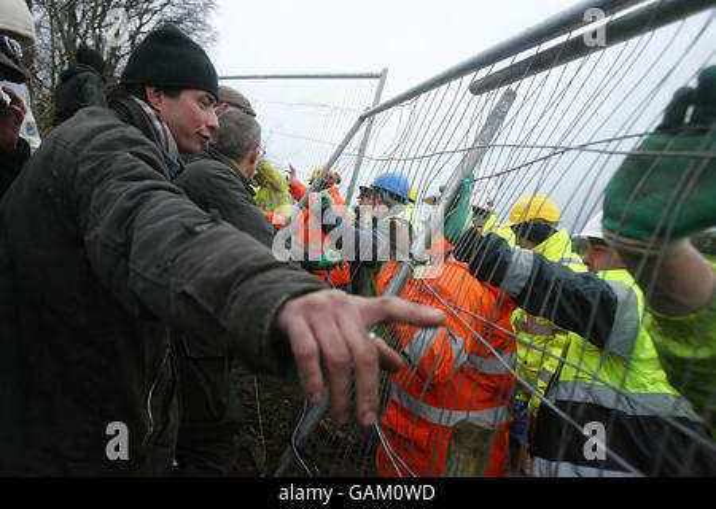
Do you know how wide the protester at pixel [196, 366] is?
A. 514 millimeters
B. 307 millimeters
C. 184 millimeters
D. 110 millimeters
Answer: A.
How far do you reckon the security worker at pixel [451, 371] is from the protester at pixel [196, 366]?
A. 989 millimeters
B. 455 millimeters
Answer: A.
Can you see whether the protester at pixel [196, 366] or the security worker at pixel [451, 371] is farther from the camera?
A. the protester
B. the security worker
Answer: A.
